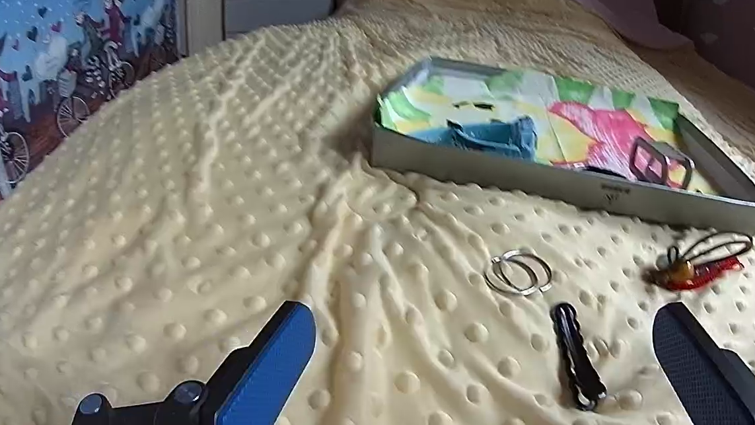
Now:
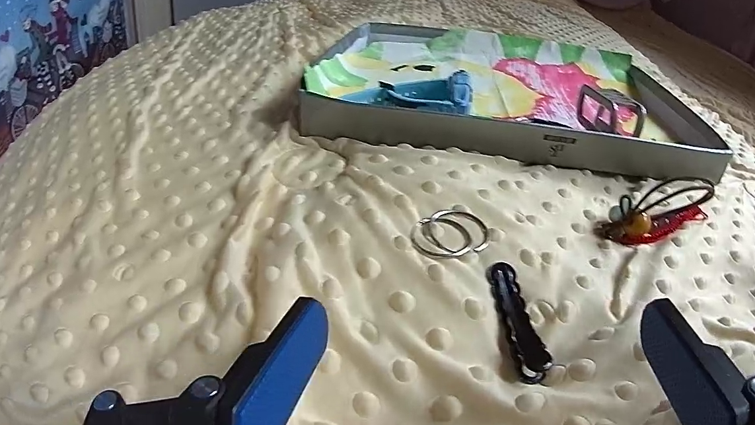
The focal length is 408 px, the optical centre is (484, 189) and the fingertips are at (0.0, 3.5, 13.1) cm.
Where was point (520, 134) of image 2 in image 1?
[579, 182]
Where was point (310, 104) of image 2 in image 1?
[382, 138]
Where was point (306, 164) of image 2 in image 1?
[380, 195]
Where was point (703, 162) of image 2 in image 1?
[743, 215]
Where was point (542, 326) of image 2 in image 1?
[597, 361]
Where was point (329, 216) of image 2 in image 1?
[407, 249]
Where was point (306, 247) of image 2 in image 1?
[389, 278]
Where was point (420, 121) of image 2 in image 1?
[487, 163]
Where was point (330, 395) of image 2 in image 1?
[409, 413]
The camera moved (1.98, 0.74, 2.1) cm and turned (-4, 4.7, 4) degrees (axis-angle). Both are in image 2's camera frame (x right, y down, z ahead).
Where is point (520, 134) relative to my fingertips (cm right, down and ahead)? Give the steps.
Same point in image 1: (579, 182)
Lens distortion: too large to triangulate
Depth ≈ 27.0 cm
Right of the camera = (x - centre x) × depth / focal length = (520 - 484) × 27.0 / 408 = 2.4 cm
Down from the camera = (y - centre y) × depth / focal length = (134 - 189) × 27.0 / 408 = -3.6 cm
Offset = (right, down, depth) - fingertips = (2.4, -3.6, 27.0) - (0.0, 3.5, 13.1) = (2.4, -7.1, 13.9) cm
Between the fingers? no
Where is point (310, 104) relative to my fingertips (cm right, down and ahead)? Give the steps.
Same point in image 1: (382, 138)
Lens distortion: too large to triangulate
Depth ≈ 25.2 cm
Right of the camera ≈ -11.7 cm
Down from the camera ≈ -5.7 cm
Offset = (right, down, depth) - fingertips = (-11.7, -5.7, 25.2) - (0.0, 3.5, 13.1) = (-11.7, -9.2, 12.1) cm
Between the fingers? no
